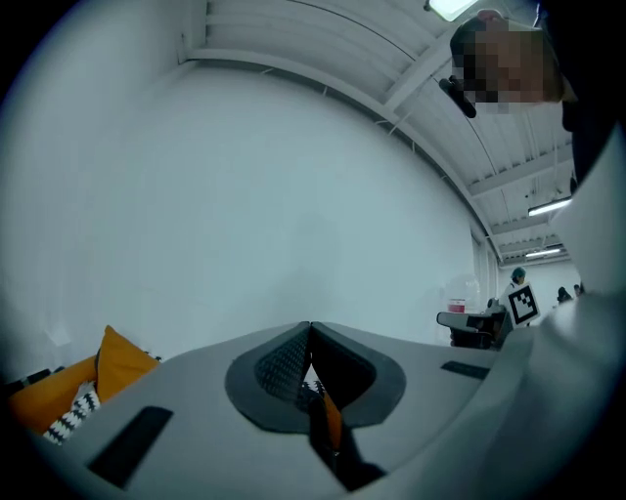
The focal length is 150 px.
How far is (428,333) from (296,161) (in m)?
1.40

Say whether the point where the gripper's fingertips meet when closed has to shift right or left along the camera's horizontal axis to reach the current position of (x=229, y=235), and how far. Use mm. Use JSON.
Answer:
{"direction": "left", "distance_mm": 313}

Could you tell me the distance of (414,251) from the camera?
2.840ft

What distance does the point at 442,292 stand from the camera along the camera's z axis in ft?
3.09

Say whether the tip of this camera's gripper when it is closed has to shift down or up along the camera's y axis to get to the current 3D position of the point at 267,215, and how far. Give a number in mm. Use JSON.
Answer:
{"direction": "up", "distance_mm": 190}

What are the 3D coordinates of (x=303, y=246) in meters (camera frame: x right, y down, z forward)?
(-0.038, -0.013, 0.601)

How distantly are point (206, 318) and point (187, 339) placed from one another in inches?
4.49

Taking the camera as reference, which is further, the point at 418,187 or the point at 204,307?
the point at 418,187

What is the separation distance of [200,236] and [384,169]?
1.15 m

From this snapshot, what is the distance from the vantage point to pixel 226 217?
0.50 meters

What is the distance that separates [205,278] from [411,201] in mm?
1305

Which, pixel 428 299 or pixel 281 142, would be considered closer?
pixel 281 142

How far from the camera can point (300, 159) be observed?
670mm

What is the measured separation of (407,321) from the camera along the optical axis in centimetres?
75.0

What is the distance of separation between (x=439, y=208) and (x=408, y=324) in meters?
1.14

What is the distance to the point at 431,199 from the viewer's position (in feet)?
3.64

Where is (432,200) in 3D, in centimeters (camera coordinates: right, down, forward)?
(111.1, -45.6, 111.2)

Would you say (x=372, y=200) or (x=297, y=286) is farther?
(x=372, y=200)

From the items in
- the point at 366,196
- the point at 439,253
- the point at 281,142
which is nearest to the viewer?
the point at 281,142

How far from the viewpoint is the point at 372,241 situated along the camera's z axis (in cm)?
74.5

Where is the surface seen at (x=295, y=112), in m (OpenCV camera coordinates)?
(-0.106, -0.859, 0.724)

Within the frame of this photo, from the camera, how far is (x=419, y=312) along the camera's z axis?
79.7cm

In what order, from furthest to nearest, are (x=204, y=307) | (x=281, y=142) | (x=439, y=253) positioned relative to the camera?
(x=439, y=253) → (x=281, y=142) → (x=204, y=307)

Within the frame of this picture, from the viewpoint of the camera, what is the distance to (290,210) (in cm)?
60.6

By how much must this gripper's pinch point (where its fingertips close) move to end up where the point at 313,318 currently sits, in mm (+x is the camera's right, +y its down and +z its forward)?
(-6, 227, 454)

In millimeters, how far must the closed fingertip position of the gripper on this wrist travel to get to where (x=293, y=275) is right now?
466

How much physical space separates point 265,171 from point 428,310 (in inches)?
51.61
